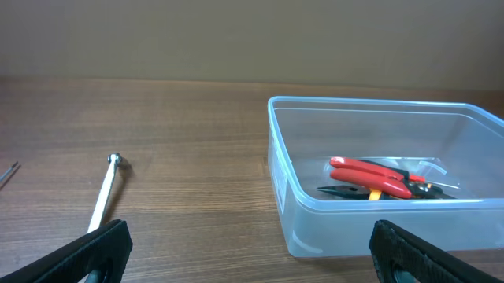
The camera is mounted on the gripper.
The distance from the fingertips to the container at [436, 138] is 16.3in.
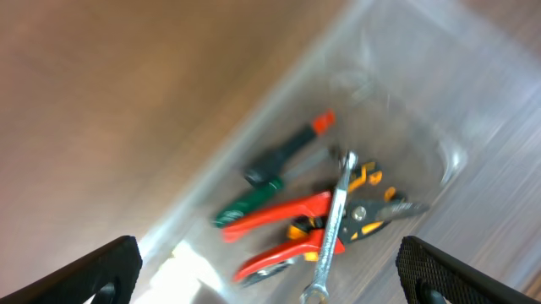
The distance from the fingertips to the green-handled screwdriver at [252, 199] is 6.1in.
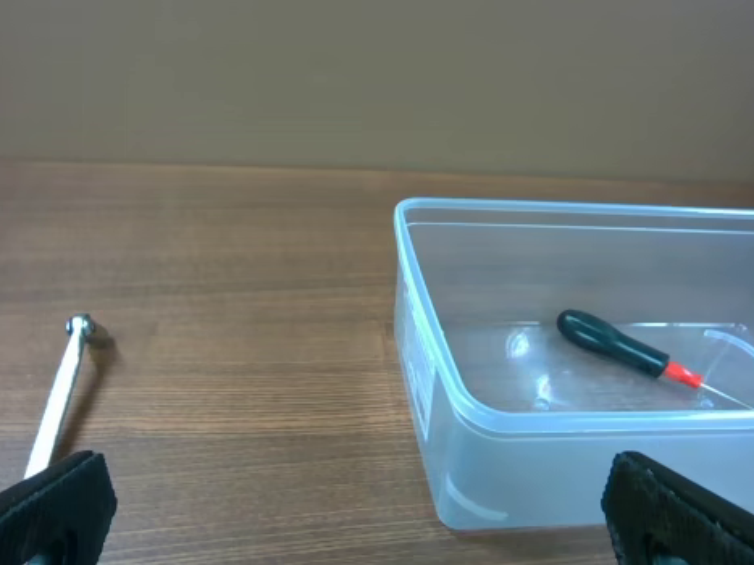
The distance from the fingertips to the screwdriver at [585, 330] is 12.5in.
